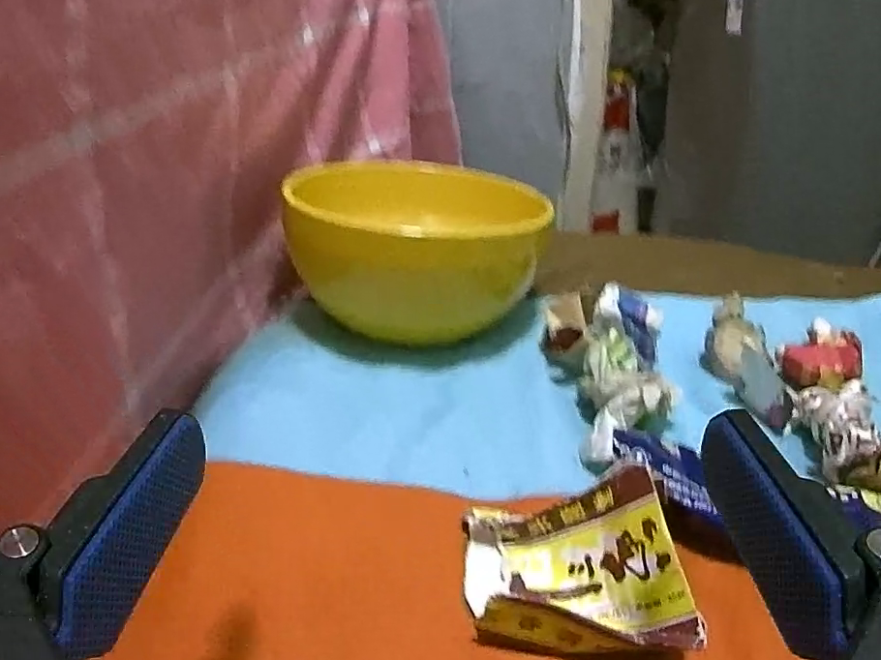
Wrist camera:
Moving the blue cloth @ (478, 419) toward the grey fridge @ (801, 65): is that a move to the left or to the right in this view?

right

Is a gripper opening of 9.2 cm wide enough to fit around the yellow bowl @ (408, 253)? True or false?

false

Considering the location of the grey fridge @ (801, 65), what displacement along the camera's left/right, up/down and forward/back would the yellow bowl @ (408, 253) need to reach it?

right by 71.2 cm, up by 35.6 cm and forward by 74.1 cm

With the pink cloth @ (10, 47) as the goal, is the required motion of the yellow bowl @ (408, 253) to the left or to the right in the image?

left

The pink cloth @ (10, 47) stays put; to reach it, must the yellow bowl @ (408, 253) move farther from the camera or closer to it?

closer

